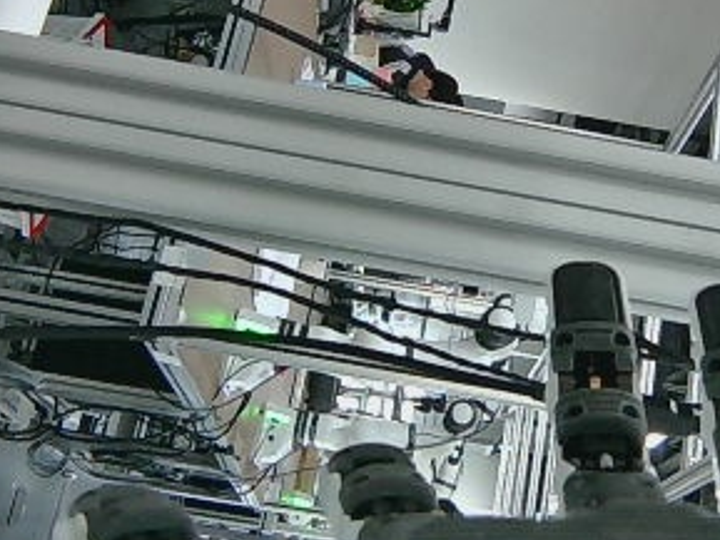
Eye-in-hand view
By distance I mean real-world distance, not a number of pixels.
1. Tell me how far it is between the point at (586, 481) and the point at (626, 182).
about 0.258 metres
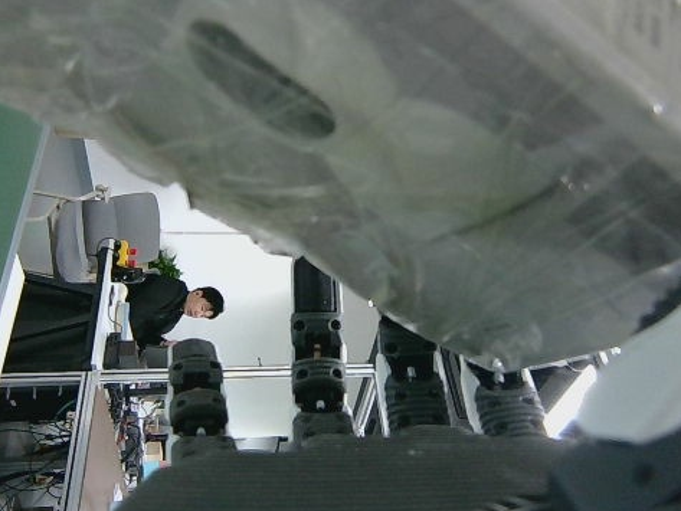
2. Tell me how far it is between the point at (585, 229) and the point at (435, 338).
about 0.051 metres
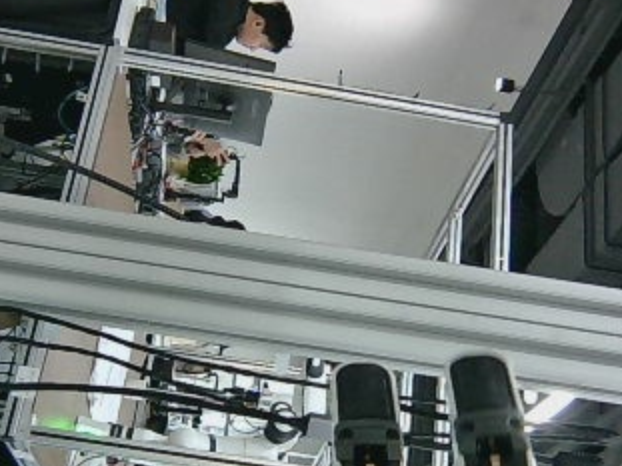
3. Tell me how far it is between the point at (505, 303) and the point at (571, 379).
about 0.055 metres
